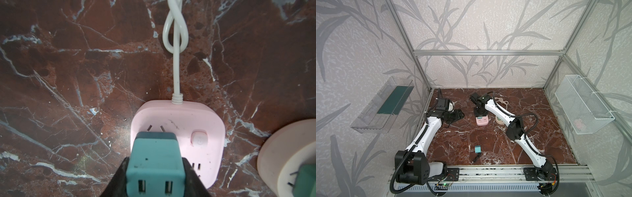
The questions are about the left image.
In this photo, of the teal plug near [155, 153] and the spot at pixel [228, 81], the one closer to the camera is the teal plug near [155, 153].
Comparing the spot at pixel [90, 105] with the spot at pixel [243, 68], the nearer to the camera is the spot at pixel [243, 68].
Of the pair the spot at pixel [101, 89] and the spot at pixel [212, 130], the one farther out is the spot at pixel [101, 89].
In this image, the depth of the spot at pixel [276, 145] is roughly 12.5 centimeters.
